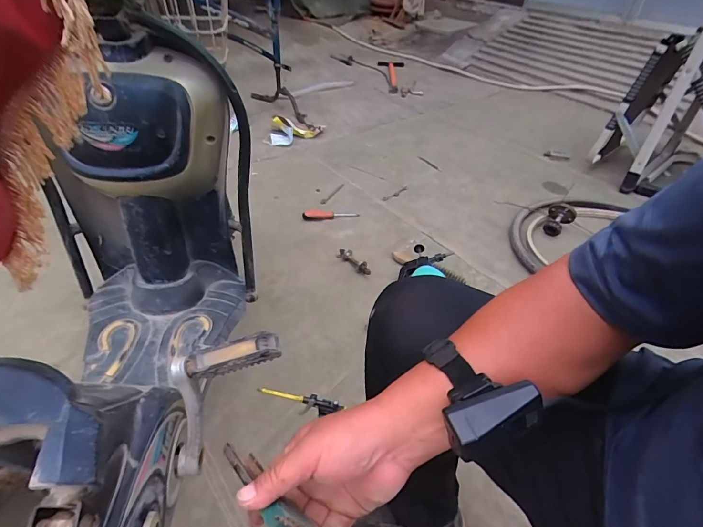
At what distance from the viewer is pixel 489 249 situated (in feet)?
4.020

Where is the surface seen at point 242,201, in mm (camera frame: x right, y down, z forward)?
(-201, -114, 691)

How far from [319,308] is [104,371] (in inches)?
20.48

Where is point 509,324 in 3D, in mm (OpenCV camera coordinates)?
(131, 50, 311)

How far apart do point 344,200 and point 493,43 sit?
151.2cm

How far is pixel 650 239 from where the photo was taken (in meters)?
0.238

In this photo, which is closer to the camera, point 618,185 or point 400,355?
point 400,355

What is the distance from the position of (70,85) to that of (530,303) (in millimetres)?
344

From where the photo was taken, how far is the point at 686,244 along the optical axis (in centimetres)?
22.0

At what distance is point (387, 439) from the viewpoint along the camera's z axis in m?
0.285

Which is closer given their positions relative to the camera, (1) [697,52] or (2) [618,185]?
(1) [697,52]

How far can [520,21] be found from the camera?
192.3cm

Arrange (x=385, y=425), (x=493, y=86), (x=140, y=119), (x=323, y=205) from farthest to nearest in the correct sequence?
(x=493, y=86) > (x=323, y=205) > (x=140, y=119) > (x=385, y=425)

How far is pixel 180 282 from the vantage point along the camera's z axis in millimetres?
685

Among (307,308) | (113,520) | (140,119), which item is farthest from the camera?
(307,308)

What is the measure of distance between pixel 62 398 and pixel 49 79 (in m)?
0.221

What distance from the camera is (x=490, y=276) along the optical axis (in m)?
1.130

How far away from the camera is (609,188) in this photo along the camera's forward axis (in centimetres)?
140.3

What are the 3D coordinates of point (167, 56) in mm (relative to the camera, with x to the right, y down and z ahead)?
(-277, -313, 566)

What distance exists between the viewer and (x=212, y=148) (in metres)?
0.611

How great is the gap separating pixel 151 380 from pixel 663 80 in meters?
1.785

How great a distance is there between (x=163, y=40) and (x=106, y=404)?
0.501m

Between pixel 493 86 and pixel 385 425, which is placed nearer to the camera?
pixel 385 425
